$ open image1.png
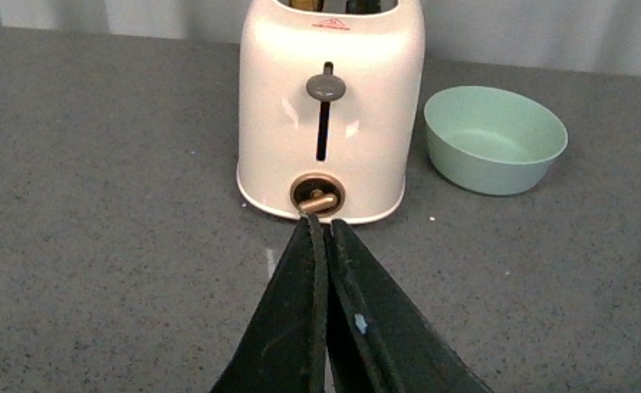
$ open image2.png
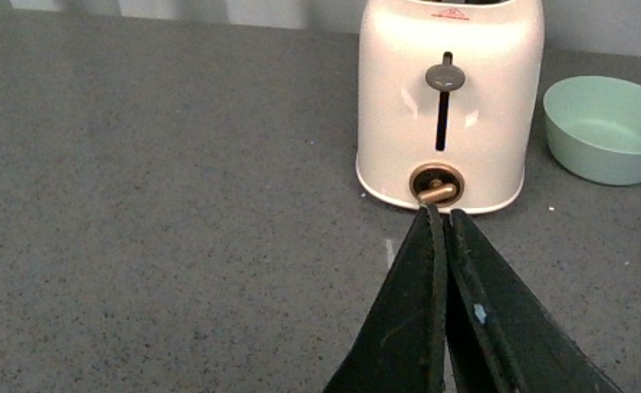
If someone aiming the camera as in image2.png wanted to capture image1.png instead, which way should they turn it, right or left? right
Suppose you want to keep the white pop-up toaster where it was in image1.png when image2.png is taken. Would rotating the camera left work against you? yes
